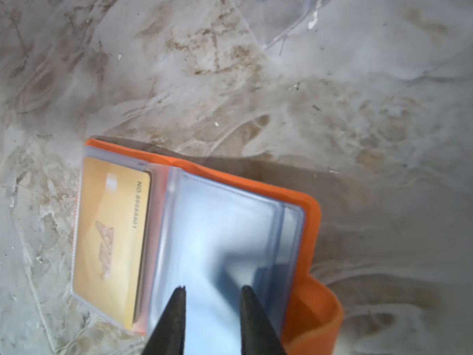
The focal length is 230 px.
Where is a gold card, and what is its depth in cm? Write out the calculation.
Position in the image: (115, 185)
Edges: (100, 311), (117, 164)
Span in pixels = sqrt((117 - 100)**2 + (311 - 164)**2) = 148 px
Actual span ~ 8.5 cm
Depth = focal length * actual span / span in pixels = 230 * 8.5 / 148 = 13.2 cm
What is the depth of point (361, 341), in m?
0.100
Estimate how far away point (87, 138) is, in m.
0.156
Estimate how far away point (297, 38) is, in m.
0.104
